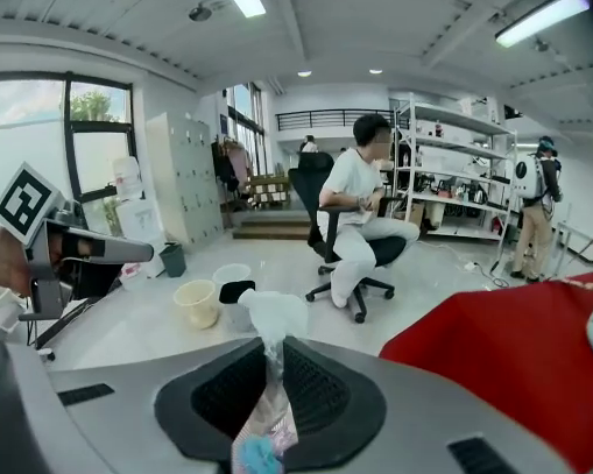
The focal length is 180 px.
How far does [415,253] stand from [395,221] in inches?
45.83

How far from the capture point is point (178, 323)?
996 mm

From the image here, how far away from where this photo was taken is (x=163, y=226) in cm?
202.6

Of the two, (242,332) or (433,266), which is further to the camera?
(433,266)

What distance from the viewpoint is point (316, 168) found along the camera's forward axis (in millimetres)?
1352

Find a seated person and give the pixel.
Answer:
[359,223]

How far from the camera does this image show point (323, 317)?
1100 millimetres

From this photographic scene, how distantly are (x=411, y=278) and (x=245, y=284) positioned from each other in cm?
147.0

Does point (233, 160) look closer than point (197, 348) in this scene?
No

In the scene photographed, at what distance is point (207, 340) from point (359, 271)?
3.191 feet

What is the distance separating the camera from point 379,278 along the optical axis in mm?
1513

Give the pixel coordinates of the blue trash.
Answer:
[256,458]

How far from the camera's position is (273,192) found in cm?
335.8

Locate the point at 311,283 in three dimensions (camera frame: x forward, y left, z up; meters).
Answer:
(1.487, -0.135, -0.402)

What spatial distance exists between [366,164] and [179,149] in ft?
7.048

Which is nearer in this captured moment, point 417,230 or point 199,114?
point 417,230

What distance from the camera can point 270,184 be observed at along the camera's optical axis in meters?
3.311

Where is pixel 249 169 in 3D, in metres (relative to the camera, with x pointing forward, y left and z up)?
(3.867, 1.052, 1.583)

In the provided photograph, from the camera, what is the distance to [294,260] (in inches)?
75.43
